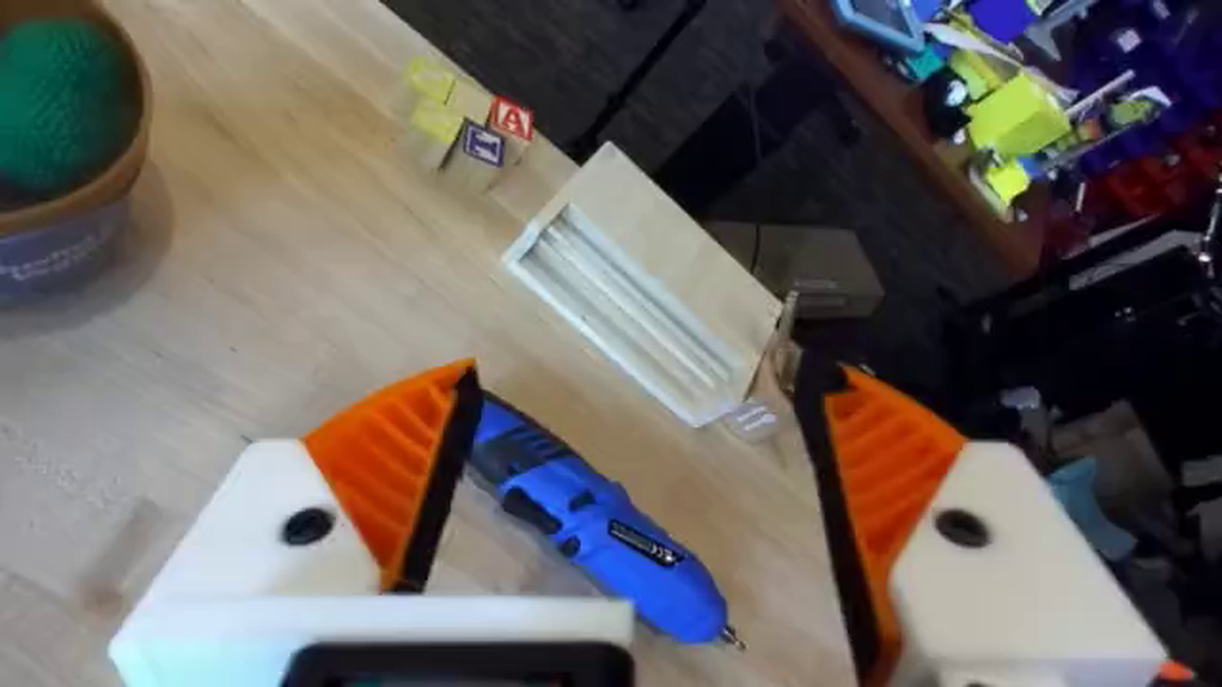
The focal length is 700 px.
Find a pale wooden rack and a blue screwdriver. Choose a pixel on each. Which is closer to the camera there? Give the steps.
Pale wooden rack: at (650, 287), depth ≈ 47.7 cm
Blue screwdriver: at (590, 516), depth ≈ 38.2 cm
Compare the depths: 38.2 < 47.7
Answer: blue screwdriver
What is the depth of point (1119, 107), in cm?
124.0
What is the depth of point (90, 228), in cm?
28.3
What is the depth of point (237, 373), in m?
0.357
